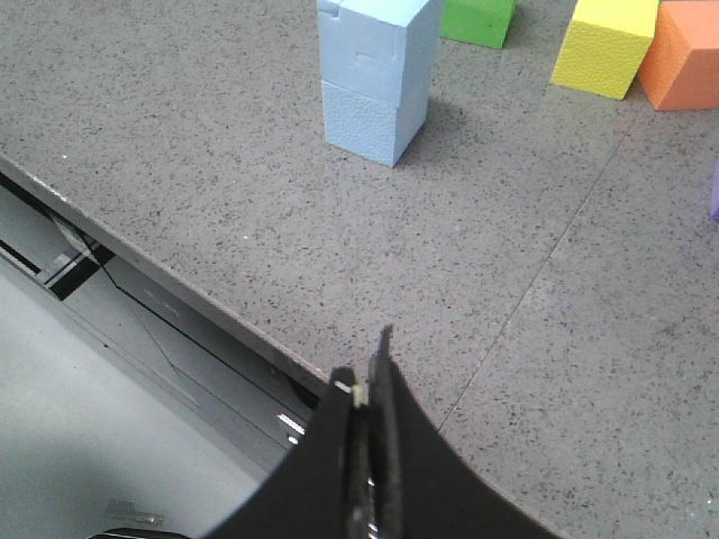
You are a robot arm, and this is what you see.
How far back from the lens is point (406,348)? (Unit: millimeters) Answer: The range from the camera to point (406,348) is 337 mm.
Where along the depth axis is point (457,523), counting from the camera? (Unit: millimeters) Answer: Point (457,523) sits 63 mm from the camera.
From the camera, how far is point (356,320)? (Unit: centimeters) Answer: The camera sees point (356,320) at a depth of 34.7 cm.
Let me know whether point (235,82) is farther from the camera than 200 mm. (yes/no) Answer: Yes.
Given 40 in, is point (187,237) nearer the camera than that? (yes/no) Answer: Yes.
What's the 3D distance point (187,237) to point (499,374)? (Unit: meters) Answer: Between point (187,237) and point (499,374), the distance is 0.224 m.
